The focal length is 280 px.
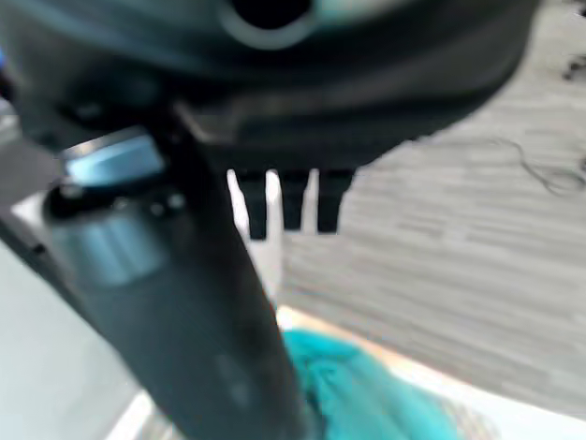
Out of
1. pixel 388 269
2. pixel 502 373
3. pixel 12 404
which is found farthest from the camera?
pixel 388 269

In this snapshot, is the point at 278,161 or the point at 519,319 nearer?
the point at 278,161

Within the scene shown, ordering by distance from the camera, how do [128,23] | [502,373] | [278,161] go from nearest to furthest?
[128,23], [278,161], [502,373]

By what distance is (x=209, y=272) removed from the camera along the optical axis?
5.2cm

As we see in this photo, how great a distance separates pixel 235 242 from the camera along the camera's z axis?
0.058m

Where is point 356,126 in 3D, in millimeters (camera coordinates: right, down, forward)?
(13, -19, 60)

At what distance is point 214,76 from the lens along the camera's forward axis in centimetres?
4.6

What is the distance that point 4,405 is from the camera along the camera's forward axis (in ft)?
0.598

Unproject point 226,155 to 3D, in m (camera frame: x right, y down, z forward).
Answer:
(-0.016, -0.015, 0.068)

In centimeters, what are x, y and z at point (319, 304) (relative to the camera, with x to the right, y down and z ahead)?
(9.7, 30.9, 101.8)

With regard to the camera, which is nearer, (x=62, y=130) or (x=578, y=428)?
(x=62, y=130)

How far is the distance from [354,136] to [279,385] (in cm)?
5.9

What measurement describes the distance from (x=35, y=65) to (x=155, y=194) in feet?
0.088

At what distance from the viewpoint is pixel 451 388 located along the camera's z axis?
0.249 metres

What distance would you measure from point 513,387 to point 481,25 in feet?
3.232

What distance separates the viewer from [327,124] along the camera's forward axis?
5.8 cm

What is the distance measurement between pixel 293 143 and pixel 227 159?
18 millimetres

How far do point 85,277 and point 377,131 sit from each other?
62mm

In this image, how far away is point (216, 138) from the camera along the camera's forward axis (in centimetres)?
6.1

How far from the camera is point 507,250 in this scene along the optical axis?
1055 mm

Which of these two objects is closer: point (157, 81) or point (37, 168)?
point (157, 81)

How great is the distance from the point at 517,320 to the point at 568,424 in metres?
0.802

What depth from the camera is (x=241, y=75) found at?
4.6 centimetres
